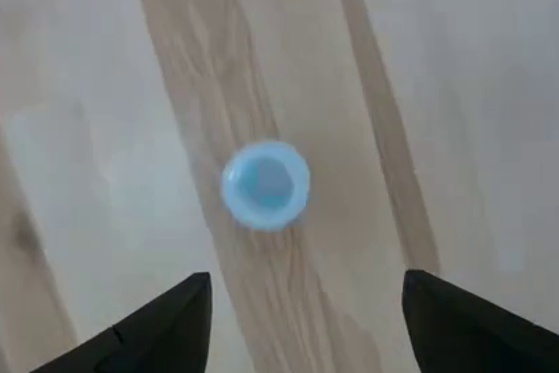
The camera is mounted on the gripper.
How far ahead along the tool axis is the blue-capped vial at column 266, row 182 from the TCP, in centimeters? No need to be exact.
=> Around 5 cm to go.
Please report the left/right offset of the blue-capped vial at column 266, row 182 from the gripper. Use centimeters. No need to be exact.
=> Just about 1 cm to the left.
